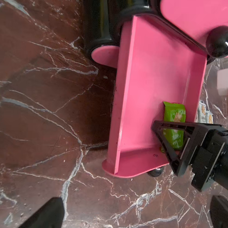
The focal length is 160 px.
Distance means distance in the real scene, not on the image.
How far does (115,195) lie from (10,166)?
13.6cm

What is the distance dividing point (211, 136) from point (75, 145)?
16.8 cm

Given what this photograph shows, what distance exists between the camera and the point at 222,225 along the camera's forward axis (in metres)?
0.074

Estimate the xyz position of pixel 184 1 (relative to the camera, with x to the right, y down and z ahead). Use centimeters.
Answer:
(6.0, -8.9, 12.3)

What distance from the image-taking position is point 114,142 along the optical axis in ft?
0.562

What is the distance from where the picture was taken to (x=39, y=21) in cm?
20.5

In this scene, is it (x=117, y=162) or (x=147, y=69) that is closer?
(x=117, y=162)

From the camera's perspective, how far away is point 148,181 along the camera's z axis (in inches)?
10.71

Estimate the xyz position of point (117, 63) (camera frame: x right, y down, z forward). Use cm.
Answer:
(0.6, -7.0, 23.4)

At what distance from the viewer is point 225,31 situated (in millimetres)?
148

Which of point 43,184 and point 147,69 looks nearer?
point 43,184

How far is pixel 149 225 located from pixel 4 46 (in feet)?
1.020

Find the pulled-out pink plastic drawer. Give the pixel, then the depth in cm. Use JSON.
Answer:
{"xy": [150, 92], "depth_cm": 22.2}

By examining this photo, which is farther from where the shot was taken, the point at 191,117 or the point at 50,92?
the point at 191,117

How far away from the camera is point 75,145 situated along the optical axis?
207 mm

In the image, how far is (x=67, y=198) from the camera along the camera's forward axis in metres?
0.193

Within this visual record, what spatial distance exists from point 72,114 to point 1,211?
11.0 cm

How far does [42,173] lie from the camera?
0.600 ft
